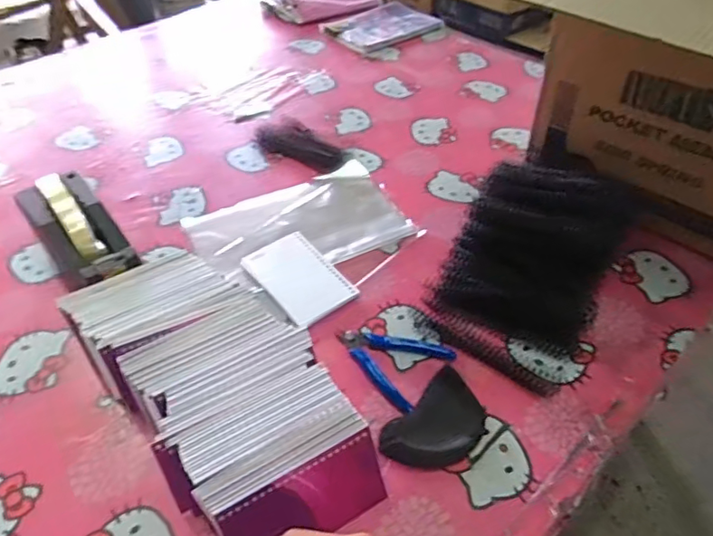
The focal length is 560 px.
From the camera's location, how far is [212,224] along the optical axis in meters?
0.729

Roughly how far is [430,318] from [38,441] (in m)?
0.396

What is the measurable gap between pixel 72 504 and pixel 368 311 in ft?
1.083

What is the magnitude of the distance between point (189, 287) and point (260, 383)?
135 mm

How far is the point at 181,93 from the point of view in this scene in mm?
1005

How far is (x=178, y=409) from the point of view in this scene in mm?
451

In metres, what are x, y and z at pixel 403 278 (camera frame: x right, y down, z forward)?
(0.055, 0.012, 0.654)

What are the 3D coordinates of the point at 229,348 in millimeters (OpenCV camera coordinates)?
(-112, 71, 491)

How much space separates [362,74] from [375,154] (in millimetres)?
267

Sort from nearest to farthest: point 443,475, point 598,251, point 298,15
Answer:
point 443,475, point 598,251, point 298,15

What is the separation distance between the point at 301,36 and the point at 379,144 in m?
0.444

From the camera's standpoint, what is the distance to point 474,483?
48.4 centimetres

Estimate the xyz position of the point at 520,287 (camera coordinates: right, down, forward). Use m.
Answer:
(0.179, 0.021, 0.607)

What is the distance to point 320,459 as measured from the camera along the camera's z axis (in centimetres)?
42.9

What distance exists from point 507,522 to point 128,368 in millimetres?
343

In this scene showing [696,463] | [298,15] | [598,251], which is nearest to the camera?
[598,251]

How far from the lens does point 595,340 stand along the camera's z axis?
57.9cm

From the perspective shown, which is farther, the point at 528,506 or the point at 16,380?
the point at 16,380

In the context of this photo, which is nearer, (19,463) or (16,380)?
(19,463)

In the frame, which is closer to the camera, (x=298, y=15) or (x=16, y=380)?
(x=16, y=380)

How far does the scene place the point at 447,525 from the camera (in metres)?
0.456

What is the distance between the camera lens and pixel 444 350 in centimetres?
57.4

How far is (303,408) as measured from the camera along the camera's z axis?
45.1 cm
